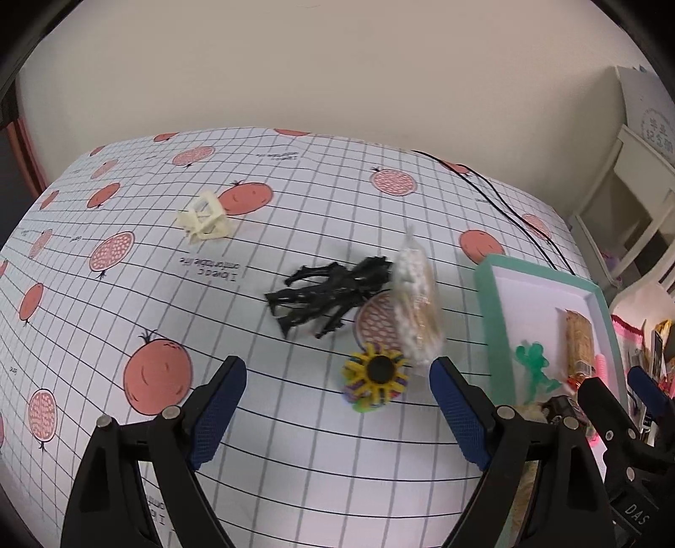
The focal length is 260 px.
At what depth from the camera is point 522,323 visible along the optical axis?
8.35 inches

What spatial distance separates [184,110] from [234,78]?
0.471 ft

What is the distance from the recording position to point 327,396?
16.9 centimetres

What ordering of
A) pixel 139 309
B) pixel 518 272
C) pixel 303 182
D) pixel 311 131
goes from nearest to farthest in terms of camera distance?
pixel 139 309
pixel 518 272
pixel 303 182
pixel 311 131

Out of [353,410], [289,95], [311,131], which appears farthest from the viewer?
[311,131]

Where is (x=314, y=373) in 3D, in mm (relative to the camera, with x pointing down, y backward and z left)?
(59, -177, 15)

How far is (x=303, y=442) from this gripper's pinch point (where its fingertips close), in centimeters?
7.1

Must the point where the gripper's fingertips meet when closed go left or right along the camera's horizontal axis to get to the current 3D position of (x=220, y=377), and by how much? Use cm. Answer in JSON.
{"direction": "left", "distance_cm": 4.5}

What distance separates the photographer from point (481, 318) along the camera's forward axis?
0.708 feet

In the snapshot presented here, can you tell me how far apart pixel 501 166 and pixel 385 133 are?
0.240 metres

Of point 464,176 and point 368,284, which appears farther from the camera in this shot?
point 464,176

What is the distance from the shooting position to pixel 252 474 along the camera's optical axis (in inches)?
5.20

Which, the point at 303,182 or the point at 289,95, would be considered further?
the point at 289,95

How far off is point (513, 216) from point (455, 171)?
0.397 ft

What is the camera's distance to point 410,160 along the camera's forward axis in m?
0.369

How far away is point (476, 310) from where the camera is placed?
8.69 inches

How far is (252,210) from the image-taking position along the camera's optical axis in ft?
0.871

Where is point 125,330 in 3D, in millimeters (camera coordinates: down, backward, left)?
(36, -173, 187)

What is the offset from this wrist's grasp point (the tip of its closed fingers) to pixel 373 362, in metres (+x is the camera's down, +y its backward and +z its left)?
(0.006, -0.012, -0.021)

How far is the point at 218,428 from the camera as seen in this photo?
77mm

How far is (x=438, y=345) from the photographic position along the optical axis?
149 millimetres

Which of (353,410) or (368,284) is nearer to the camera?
(353,410)

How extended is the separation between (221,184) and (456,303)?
0.306 metres

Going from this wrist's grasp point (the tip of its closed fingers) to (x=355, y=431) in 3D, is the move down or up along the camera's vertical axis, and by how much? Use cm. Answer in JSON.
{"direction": "down", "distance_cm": 6.0}

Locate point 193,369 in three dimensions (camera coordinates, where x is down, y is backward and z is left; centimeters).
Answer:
(5.9, -16.6, 10.7)

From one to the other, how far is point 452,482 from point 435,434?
0.043 meters

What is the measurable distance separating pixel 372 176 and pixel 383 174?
0.063 feet
